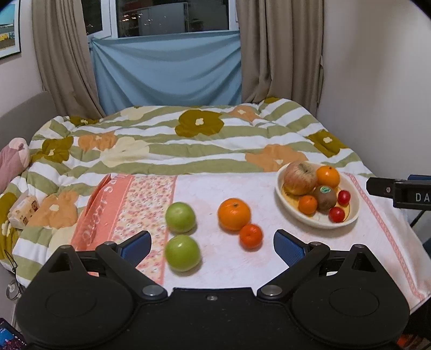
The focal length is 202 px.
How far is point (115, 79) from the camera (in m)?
1.288
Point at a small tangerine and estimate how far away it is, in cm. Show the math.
Position in the image: (251, 236)
Edge pixels: (239, 237), (263, 237)
Span in pixels = 263 - 239 = 24 px
Physical span ≈ 3.9 cm
Distance from the camera = focal length × physical span / span in pixels = 202 × 3.9 / 24 = 32.8 cm
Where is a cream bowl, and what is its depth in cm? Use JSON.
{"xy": [353, 212], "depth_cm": 33.6}
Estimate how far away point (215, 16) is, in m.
1.100
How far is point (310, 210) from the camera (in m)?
0.343
